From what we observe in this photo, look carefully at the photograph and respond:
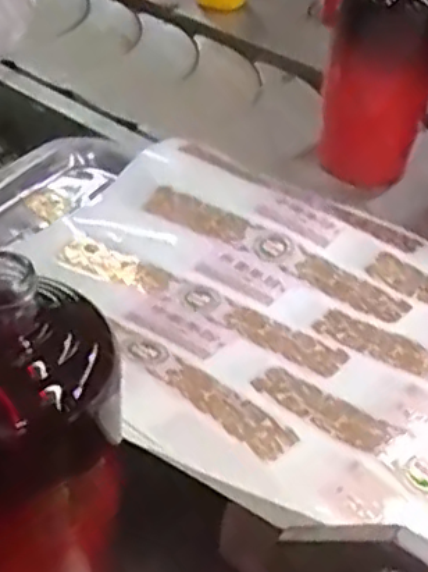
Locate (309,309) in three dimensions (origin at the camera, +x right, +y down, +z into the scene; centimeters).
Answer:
(5.7, 1.4, 47.9)

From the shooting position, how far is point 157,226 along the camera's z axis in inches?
21.07

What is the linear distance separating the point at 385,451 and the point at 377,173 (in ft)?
1.008

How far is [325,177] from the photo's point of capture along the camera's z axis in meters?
0.647

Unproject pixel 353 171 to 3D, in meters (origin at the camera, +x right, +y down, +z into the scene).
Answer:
(0.113, -0.092, 0.643)

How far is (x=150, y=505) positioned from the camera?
1.235ft

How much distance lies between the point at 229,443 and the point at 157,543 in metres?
0.057

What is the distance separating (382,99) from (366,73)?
0.081 feet

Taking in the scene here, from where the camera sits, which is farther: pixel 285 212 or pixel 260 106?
pixel 260 106

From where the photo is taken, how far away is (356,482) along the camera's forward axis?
0.370 m

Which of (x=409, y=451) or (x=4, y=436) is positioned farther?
(x=409, y=451)

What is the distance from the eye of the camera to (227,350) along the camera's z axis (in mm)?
445

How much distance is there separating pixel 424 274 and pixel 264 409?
16.7 centimetres

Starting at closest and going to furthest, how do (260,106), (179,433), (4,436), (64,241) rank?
1. (4,436)
2. (179,433)
3. (64,241)
4. (260,106)

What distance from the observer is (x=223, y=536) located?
0.378m

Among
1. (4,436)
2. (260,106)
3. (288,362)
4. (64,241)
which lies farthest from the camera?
(260,106)

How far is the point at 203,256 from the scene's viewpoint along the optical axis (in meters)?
0.510

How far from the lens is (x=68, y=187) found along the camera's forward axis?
1.844 feet

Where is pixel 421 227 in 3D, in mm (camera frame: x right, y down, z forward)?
(155, -44, 595)

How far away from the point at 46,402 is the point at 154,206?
28.7cm

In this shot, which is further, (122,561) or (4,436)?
(122,561)

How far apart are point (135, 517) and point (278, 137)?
0.391 metres

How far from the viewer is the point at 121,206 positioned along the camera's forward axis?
1.778ft
